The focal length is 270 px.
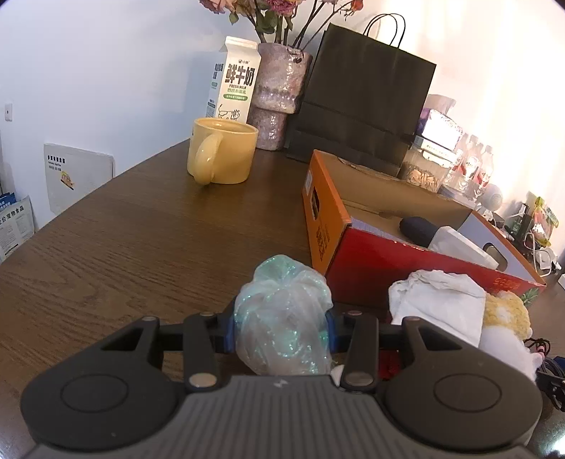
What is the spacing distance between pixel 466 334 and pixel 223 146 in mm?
331

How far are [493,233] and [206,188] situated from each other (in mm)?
463

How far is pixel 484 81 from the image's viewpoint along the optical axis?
505mm

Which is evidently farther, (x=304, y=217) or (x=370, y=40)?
(x=370, y=40)

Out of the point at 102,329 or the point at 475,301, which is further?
the point at 475,301

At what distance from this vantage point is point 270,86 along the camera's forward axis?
0.500m

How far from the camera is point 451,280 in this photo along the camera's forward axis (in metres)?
0.174

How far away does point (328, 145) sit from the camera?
56.0cm

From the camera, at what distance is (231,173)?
363 millimetres

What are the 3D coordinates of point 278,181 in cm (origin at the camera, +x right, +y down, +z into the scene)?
(-0.6, -7.8, 43.3)

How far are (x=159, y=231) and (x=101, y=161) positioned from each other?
2.433 feet

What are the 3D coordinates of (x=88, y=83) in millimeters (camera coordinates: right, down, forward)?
(-649, -495, 614)

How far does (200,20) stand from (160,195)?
57.1 cm

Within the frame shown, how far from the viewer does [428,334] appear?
8.0 cm

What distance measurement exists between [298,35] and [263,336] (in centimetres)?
55.6

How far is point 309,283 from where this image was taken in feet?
0.430

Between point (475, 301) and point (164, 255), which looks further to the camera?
point (164, 255)

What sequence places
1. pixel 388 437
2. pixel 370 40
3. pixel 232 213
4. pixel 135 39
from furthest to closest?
pixel 135 39
pixel 370 40
pixel 232 213
pixel 388 437

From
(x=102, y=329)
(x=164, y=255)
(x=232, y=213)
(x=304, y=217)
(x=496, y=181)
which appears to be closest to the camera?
(x=102, y=329)

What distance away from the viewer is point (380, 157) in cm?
55.3

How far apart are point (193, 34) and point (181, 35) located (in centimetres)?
3.7

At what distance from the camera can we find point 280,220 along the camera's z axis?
0.321m

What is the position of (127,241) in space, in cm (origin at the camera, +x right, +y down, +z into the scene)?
(-14.2, 1.0, 21.5)
